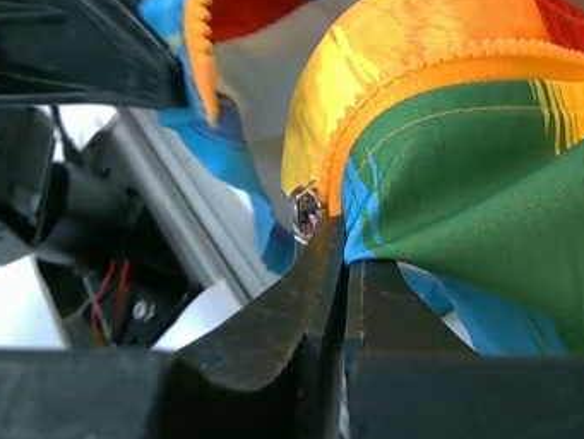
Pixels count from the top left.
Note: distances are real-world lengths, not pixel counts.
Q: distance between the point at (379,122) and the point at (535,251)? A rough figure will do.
0.04 meters

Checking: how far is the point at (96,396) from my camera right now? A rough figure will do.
0.04 meters

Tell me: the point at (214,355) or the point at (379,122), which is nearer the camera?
the point at (214,355)

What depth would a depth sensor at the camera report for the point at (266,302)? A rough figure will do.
0.10 meters

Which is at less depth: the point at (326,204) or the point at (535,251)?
the point at (535,251)

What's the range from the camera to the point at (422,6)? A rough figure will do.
0.14 meters

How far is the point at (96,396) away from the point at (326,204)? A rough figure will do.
0.10 meters

